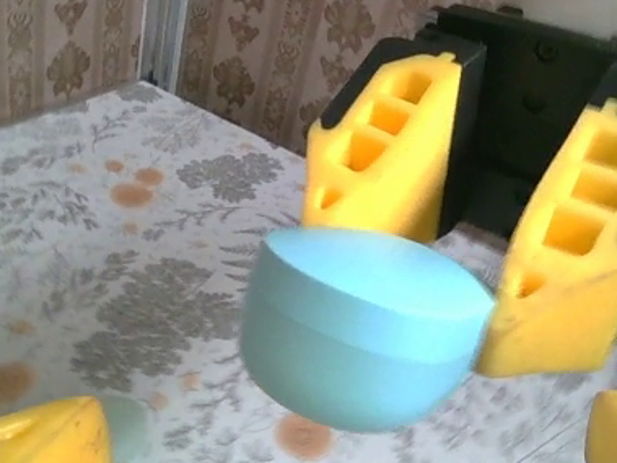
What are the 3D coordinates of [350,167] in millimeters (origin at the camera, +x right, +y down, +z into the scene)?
(11, -16, 157)

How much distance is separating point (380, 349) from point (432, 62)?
0.297ft

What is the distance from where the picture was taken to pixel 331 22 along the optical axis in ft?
2.470

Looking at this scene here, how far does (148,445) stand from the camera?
16.63 inches

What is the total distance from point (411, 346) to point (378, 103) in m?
0.077

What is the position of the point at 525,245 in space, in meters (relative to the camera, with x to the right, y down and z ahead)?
(0.043, 0.003, 0.126)

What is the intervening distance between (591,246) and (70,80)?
2.532ft

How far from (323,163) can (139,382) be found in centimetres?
35.7

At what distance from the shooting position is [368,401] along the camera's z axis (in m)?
0.099

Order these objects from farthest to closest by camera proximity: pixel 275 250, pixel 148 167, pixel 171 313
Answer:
1. pixel 148 167
2. pixel 171 313
3. pixel 275 250

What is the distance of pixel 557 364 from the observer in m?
0.129

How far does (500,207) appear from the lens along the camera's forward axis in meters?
0.194

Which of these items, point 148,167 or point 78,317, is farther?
point 148,167

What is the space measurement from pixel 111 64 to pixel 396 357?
2.705ft

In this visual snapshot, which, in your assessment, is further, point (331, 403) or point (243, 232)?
point (243, 232)

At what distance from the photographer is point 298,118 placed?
0.835 meters

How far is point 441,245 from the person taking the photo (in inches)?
27.10

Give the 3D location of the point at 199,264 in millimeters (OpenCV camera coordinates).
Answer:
(-97, 29, 576)

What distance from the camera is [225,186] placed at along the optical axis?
686 mm

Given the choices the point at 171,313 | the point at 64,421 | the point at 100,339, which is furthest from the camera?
the point at 171,313

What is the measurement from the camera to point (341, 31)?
75.2 cm

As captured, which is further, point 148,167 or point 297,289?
point 148,167

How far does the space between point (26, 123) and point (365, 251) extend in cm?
67.7
